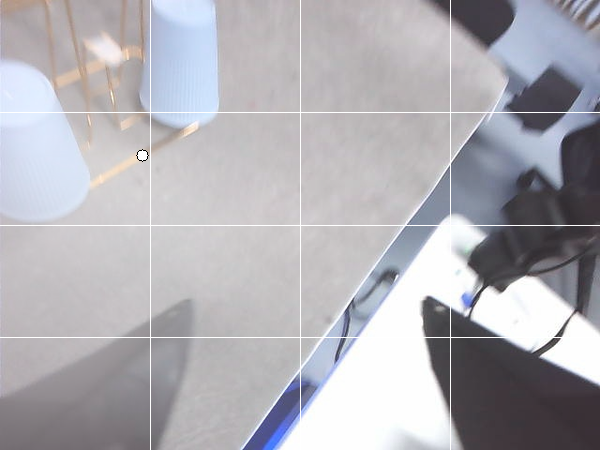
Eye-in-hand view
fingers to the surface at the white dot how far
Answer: About 15.8 inches
